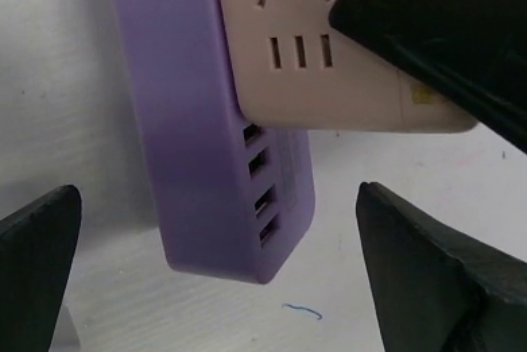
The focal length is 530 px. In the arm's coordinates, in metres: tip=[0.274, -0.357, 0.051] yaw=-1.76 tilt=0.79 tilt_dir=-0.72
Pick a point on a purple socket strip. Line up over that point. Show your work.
Purple socket strip: at (232, 184)
Spot straight below the gripper: (219, 193)
Offset right in the image ≈ -0.001 m
Offset up in the image ≈ 0.006 m
Image right, in the arm's axes = (cos(yaw), sin(yaw)) = (cos(-1.76), sin(-1.76)) = (-0.188, -0.982)
Image up, in the arm's axes = (-sin(yaw), cos(yaw)) = (0.982, -0.188)
Move = offset right × image right + offset up × image up = -0.001 × (-0.188, -0.982) + 0.006 × (0.982, -0.188) = (0.006, 0.000) m
Goal = tip + move = (0.274, -0.357) + (0.006, 0.000) = (0.280, -0.357) m
Length of the move = √(0.006² + 0.000²) = 0.006 m
Lined up before moving (within 0.02 m)? 0.006 < 0.02, so yes
